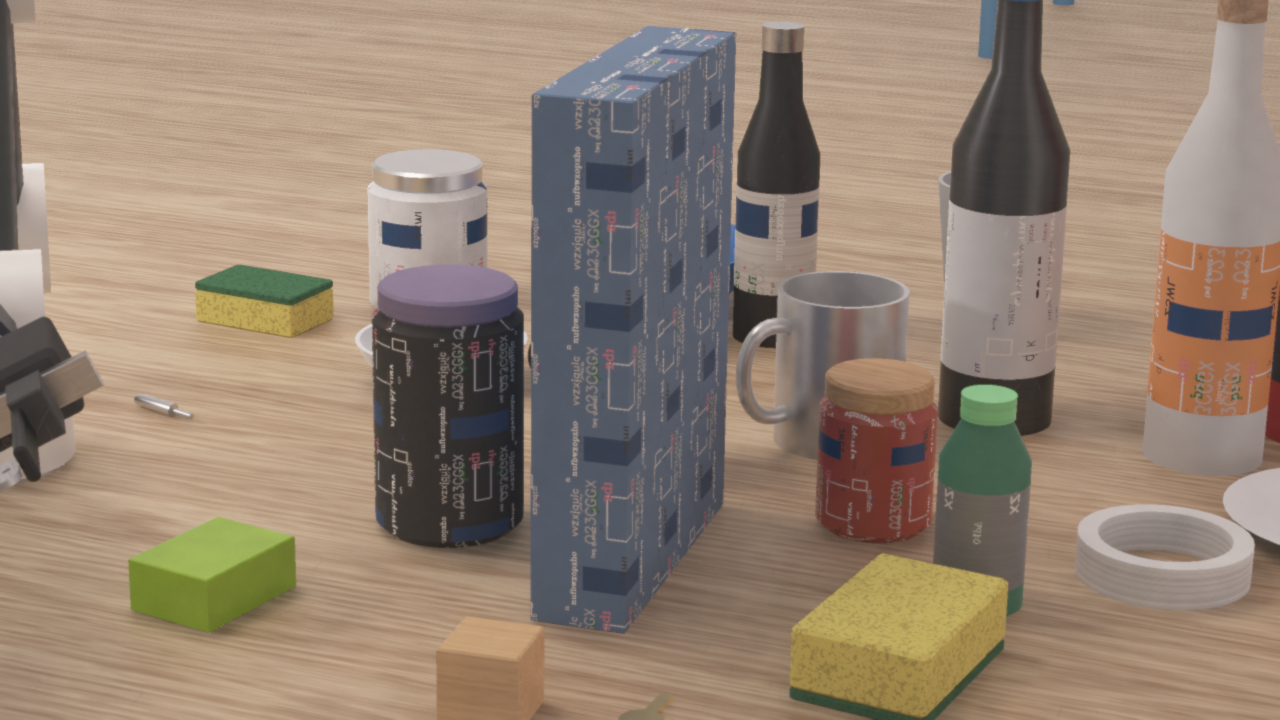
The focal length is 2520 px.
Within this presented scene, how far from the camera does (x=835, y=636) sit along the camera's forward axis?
1257 mm

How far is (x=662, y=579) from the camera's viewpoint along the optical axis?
1413 mm

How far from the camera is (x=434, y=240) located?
185.3 centimetres

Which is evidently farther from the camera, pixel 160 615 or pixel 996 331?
pixel 996 331

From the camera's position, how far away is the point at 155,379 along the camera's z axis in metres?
1.74

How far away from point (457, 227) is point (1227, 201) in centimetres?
58.6

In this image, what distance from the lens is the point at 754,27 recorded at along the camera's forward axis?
3.02 meters

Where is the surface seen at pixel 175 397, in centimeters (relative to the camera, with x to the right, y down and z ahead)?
(-31.5, 2.5, 170.7)

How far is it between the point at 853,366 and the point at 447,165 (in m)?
0.49

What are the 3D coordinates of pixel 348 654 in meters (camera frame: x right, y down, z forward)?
(-0.153, 0.154, 1.322)

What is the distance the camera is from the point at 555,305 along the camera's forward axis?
130.6cm

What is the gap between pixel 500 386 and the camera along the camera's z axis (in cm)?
143.9

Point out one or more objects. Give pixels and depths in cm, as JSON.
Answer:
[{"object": "block", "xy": [490, 671], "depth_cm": 122.6}]

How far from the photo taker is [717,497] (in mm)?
1516

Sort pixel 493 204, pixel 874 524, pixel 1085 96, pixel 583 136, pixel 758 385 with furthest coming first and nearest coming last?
pixel 1085 96 > pixel 493 204 > pixel 758 385 > pixel 874 524 > pixel 583 136

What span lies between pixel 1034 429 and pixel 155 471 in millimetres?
570

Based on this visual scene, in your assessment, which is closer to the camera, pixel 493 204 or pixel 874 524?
pixel 874 524

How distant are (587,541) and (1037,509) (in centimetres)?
33.2
